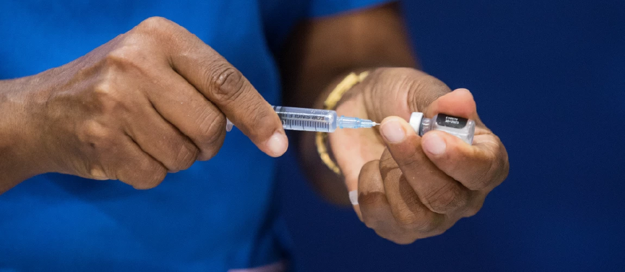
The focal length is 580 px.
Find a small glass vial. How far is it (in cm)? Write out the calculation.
Position in the image: (444, 125)
Edge pixels: (410, 120), (474, 130)
Apparent span = √((474 − 410)² + (130 − 120)²) = 65 px
Physical span ≈ 3.0 cm
Depth = focal length × physical span / apparent span = 580 × 3.0 / 65 = 26.8 cm
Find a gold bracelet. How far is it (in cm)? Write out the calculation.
Position in the image: (331, 106)
Edge pixels: (322, 161), (350, 74)
Apparent span = √((350 − 322)² + (161 − 74)²) = 91 px
Physical span ≈ 5.9 cm
Depth = focal length × physical span / apparent span = 580 × 5.9 / 91 = 37.6 cm
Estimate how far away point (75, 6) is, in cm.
30.3
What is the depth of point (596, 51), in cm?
43.2
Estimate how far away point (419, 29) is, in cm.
47.3
